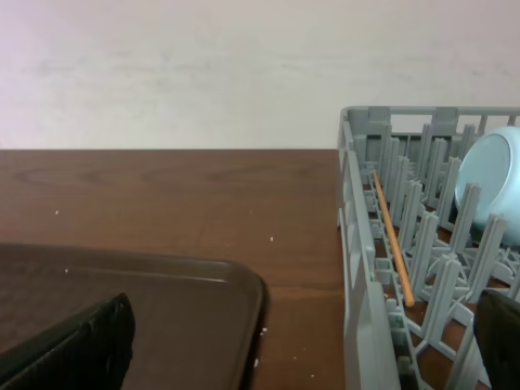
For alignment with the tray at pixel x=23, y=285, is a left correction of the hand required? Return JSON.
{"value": true}
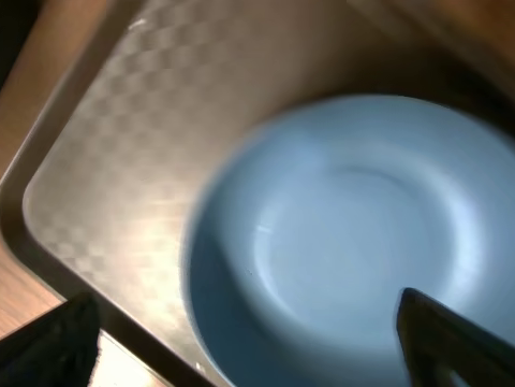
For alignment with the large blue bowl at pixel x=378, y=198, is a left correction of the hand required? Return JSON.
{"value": false}
